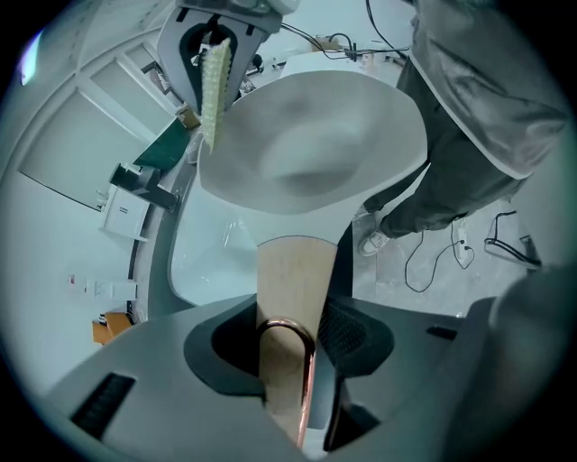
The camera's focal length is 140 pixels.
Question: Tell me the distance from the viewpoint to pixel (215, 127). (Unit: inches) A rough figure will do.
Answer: 4

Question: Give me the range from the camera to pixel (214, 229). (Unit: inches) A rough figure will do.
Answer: 11

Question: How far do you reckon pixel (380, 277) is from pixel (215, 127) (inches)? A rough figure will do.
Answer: 40

